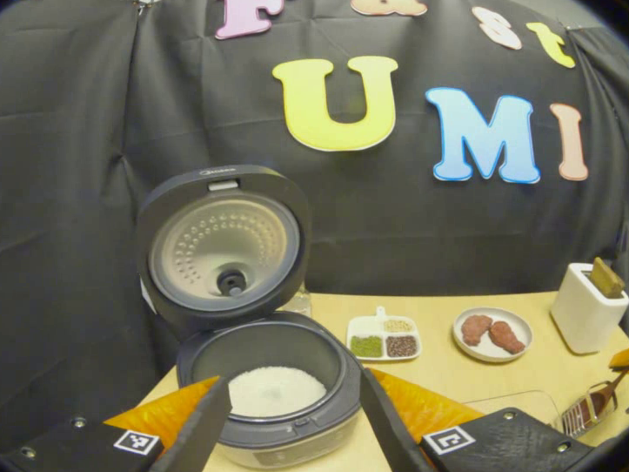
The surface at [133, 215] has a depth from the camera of 75.3 centimetres.
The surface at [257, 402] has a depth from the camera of 34.7 centimetres.
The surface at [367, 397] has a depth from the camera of 12.0 centimetres.
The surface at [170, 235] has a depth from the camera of 30.0 centimetres.
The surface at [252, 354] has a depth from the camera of 41.6 centimetres.
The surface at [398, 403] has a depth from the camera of 9.7 centimetres.
